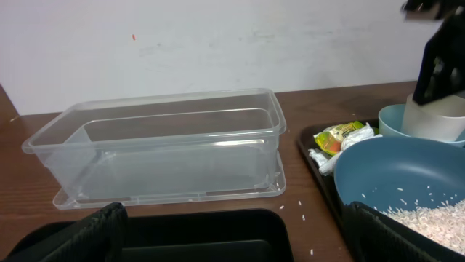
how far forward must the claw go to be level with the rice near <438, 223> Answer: Approximately 11.5 cm
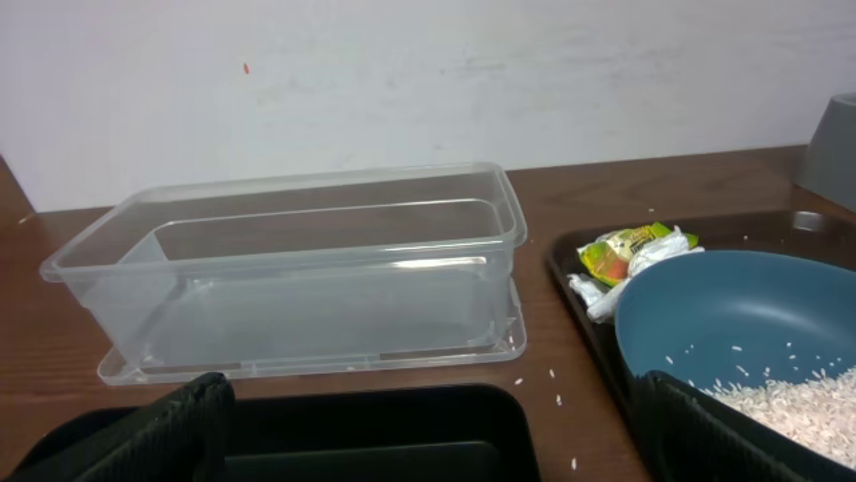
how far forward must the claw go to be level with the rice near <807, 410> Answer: Approximately 11.5 cm
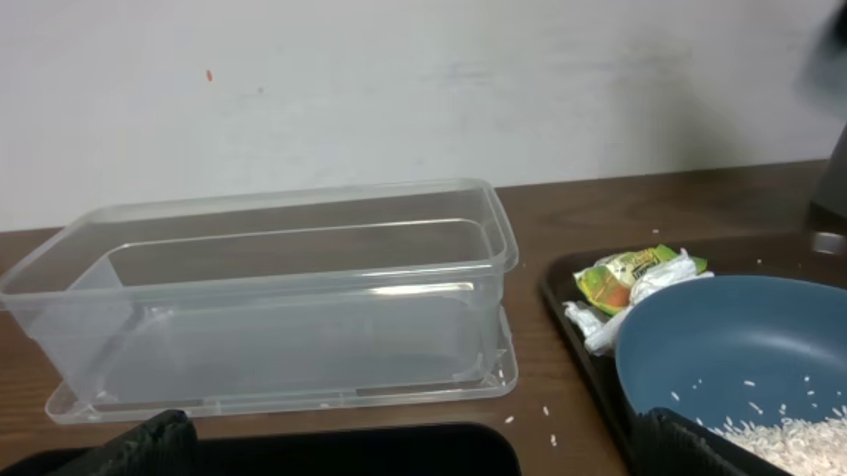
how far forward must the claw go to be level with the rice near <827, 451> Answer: Approximately 11.5 cm
